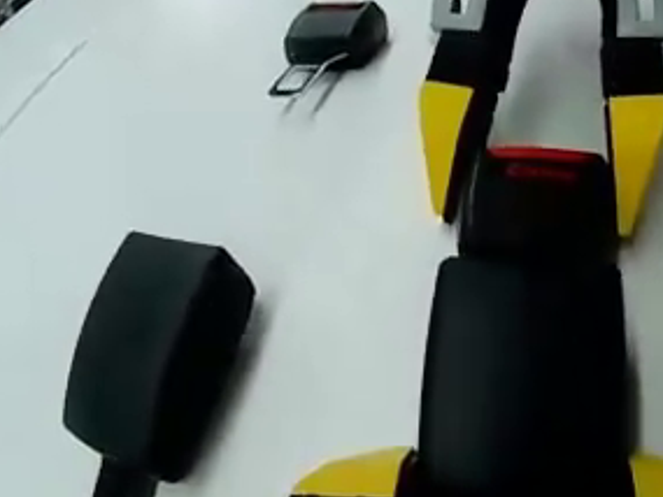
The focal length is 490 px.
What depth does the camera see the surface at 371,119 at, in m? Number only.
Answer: 0.227
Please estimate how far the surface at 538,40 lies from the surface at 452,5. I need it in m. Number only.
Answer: 0.105
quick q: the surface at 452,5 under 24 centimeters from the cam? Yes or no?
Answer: yes
